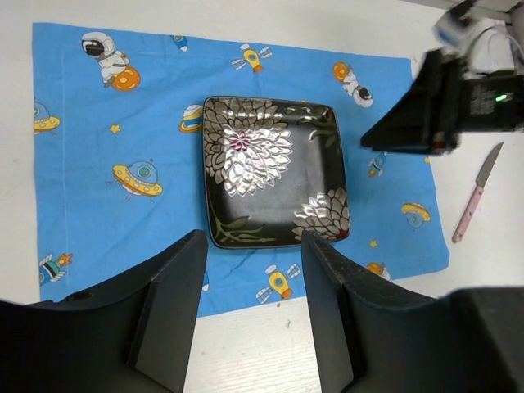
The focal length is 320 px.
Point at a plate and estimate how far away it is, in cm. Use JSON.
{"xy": [275, 179], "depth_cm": 42.3}
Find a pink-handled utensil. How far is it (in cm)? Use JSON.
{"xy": [488, 164], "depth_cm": 57.2}
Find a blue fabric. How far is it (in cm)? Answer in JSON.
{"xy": [93, 127], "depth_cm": 36.7}
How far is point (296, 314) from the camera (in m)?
0.412
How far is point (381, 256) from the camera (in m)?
0.466
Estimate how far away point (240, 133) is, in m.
0.415
